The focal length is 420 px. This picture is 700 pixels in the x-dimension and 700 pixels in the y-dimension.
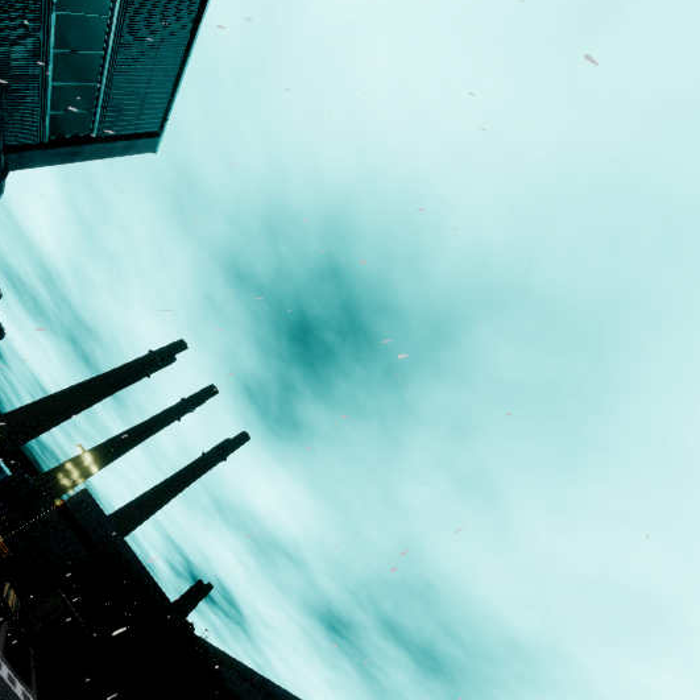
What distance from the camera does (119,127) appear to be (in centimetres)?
1620

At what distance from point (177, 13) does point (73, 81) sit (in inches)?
147

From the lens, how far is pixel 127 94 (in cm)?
1504

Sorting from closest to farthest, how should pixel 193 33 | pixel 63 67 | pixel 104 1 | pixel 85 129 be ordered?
1. pixel 104 1
2. pixel 63 67
3. pixel 193 33
4. pixel 85 129

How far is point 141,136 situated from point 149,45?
3.92 meters

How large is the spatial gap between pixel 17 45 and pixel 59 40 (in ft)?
3.55

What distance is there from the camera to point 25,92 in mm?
12923

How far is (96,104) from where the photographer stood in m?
14.8

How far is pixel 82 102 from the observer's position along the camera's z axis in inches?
570

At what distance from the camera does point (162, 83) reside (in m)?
15.5

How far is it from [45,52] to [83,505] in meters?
50.1

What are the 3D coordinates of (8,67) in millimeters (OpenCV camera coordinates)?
(-8932, -7335, 12003)

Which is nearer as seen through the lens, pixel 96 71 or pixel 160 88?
pixel 96 71

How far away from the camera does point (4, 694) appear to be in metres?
22.3

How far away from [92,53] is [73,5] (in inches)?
61.6

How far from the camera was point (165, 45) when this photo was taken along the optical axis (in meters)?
14.1

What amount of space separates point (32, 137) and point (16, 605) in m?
36.5

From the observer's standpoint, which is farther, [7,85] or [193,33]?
[193,33]

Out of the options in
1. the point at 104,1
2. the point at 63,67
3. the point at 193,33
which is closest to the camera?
the point at 104,1

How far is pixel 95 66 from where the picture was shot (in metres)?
13.6

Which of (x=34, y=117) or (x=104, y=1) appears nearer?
(x=104, y=1)

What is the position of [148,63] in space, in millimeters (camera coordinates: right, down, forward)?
(-6382, -9049, 14402)

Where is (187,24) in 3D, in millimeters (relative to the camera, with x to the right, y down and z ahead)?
(-4924, -9934, 13891)
